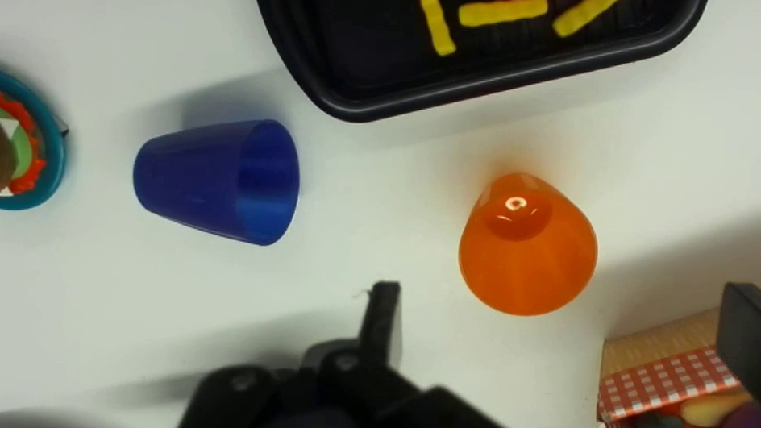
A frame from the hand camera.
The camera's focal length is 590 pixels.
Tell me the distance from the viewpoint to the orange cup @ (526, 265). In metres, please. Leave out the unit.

0.35

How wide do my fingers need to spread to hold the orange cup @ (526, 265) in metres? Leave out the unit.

0.08

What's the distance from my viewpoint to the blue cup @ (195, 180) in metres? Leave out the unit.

0.34

